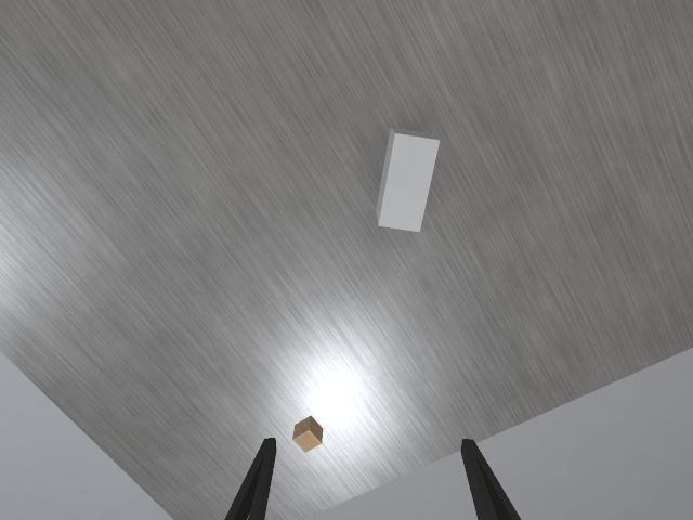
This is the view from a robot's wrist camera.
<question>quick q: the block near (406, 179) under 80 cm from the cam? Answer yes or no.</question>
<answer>yes</answer>
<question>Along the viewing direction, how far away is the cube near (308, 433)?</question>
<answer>51.2 cm</answer>
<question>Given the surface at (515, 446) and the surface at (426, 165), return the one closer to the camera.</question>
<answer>the surface at (426, 165)</answer>
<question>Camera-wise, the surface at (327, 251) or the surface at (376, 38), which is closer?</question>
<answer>the surface at (376, 38)</answer>
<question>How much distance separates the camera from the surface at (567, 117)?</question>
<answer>40.7 cm</answer>
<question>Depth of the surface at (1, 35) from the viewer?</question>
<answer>38.9 cm</answer>
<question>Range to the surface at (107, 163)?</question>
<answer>42.8 cm</answer>
